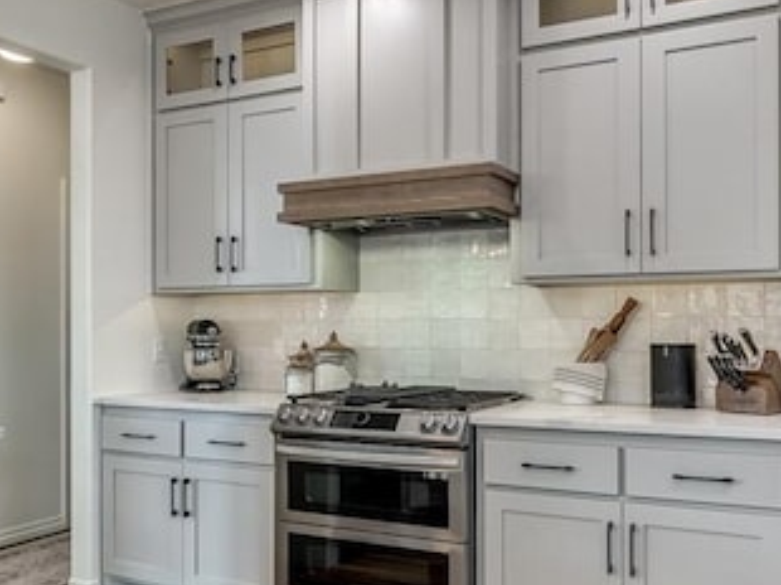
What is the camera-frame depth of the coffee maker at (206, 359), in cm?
421.9
